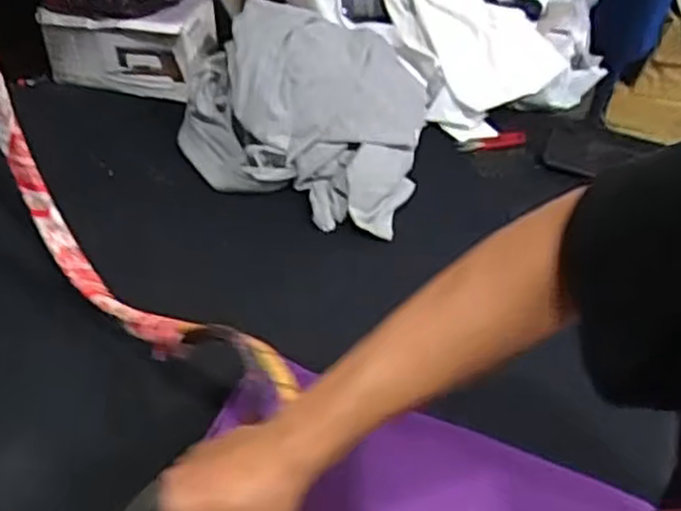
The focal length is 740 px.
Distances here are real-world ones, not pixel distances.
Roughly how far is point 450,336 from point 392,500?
24.6 centimetres

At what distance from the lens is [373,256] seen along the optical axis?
112.5cm

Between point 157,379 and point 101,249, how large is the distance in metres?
0.337

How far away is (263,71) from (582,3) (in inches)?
28.17

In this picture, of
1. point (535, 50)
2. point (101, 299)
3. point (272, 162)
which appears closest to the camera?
point (101, 299)

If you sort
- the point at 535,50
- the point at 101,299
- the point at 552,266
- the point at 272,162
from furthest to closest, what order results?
the point at 535,50 → the point at 272,162 → the point at 101,299 → the point at 552,266

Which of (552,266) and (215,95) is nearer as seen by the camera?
(552,266)

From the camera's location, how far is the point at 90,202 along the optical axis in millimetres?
1015

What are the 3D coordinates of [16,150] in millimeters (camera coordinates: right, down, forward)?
(-338, -108, 757)

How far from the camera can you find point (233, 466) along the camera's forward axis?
19.08 inches

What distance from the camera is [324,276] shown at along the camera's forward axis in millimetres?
1134

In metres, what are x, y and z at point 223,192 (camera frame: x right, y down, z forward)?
(-0.163, -0.085, 1.024)

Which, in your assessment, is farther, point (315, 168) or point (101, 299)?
point (315, 168)

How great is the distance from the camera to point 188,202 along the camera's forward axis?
1036mm

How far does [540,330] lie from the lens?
20.09 inches

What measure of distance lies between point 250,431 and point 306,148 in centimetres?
56.2

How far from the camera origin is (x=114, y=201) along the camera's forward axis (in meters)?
1.022

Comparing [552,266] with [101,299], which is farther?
[101,299]

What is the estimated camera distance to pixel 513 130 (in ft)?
3.741

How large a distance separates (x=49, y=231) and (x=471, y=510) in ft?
1.718

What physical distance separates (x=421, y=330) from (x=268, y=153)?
53.3 cm

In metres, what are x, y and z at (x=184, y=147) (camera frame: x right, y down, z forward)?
(-0.224, -0.151, 1.055)

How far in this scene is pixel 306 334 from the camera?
3.866 feet
